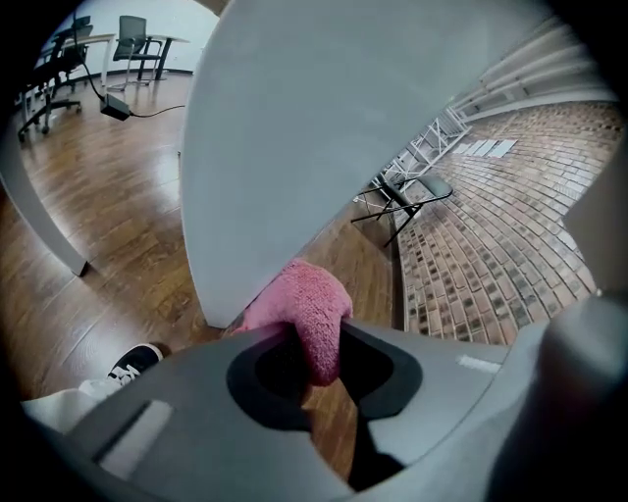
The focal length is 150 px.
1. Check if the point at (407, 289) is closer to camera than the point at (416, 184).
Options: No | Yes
Yes
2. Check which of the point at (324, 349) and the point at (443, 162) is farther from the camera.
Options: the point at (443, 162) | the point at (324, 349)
the point at (443, 162)
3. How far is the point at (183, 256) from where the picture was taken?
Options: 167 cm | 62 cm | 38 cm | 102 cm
38 cm
